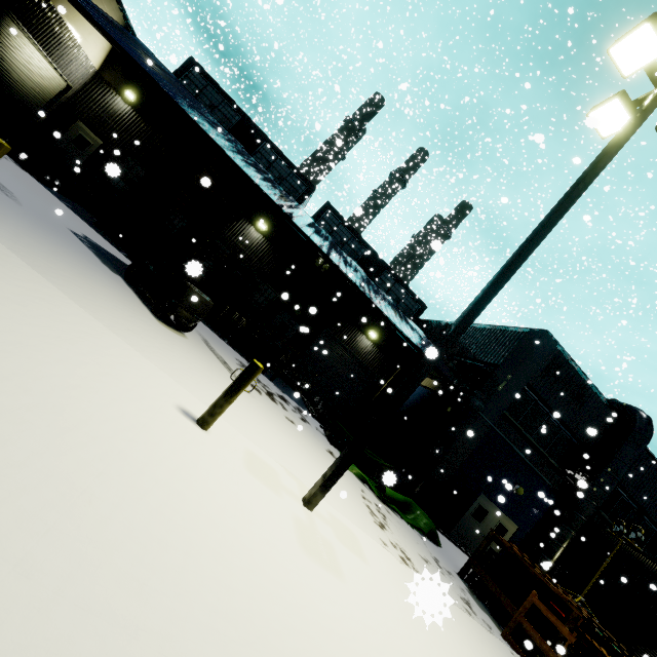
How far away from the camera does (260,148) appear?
866 inches

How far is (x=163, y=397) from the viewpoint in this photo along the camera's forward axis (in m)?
4.44

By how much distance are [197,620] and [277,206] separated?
13353 millimetres

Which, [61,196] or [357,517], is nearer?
[357,517]

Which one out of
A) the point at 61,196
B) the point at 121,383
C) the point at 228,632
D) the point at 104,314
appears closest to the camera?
the point at 228,632

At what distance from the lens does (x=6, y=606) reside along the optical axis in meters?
1.47

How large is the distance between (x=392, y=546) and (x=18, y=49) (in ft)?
74.3

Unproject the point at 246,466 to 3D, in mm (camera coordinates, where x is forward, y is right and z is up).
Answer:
(4613, -1146, -1939)

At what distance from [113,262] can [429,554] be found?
501 inches

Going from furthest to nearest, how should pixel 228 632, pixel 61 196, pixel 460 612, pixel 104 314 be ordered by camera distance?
pixel 61 196 > pixel 460 612 > pixel 104 314 > pixel 228 632

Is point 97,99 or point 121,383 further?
point 97,99

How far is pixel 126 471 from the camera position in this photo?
8.99 ft

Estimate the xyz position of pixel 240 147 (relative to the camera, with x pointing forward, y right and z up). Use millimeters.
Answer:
(17859, -4772, 9851)

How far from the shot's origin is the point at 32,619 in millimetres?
1499

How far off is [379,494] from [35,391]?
10649mm

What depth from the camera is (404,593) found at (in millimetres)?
5156

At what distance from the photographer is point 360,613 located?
3676 mm

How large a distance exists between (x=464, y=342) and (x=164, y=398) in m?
18.8

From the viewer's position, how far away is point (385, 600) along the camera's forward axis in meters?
4.44

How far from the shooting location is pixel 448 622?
5531mm

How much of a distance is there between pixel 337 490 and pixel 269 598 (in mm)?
5234

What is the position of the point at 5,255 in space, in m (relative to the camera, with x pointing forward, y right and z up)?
(4.41, -4.33, 0.98)

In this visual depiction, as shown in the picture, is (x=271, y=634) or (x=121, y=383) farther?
(x=121, y=383)
